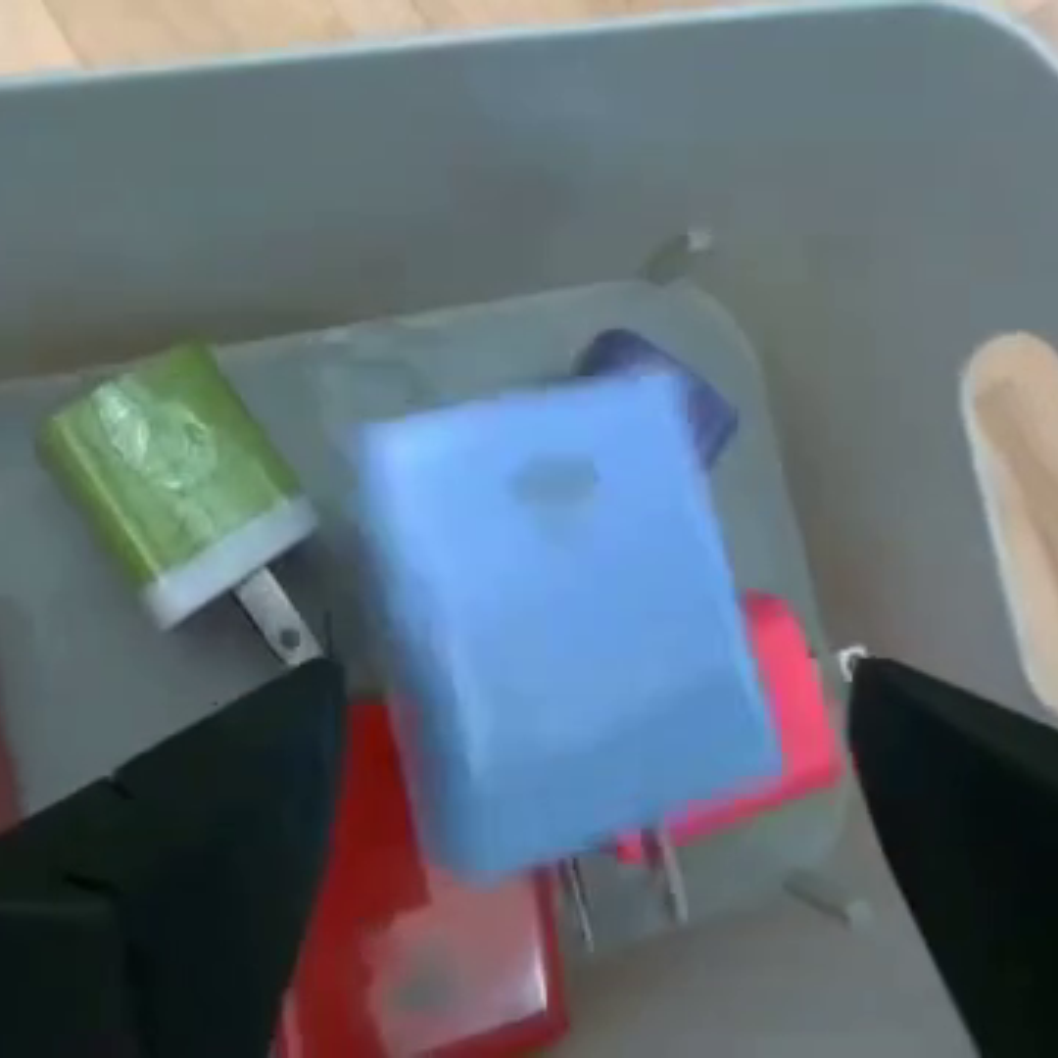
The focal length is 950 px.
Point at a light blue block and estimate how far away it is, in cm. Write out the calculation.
Position in the image: (483, 483)
Edge pixels: (497, 402), (611, 834)
Span in the image = √((611 - 497)² + (834 - 402)²) = 447 px
True span ≈ 5.4 cm
Distance = focal length × true span / span in the image = 950 × 5.4 / 447 = 11.5 cm
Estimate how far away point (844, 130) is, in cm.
14.0
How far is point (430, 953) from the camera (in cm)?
13.6
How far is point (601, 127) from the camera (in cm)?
12.8
